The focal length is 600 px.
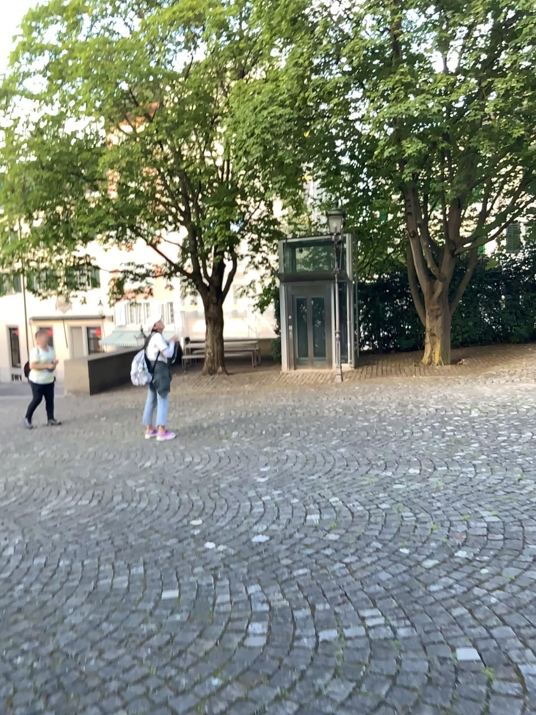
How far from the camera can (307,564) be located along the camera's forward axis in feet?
10.4

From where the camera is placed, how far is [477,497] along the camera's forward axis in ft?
12.9

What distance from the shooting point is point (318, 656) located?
2318 mm

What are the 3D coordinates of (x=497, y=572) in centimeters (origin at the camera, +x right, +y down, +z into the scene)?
(109, 106, 284)

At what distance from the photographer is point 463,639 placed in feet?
7.64

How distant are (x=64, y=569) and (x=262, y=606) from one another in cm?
137

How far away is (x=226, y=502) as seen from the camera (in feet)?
14.6

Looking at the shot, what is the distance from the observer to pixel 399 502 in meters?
3.99

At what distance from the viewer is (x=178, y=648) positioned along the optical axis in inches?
97.8

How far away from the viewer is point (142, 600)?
9.71ft

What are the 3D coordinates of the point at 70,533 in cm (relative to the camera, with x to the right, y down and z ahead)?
(-136, 127, 413)

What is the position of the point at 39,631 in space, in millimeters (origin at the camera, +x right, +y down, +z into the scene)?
(-1051, 1298, 2758)

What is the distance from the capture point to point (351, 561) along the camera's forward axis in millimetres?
3141

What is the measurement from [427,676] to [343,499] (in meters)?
2.07
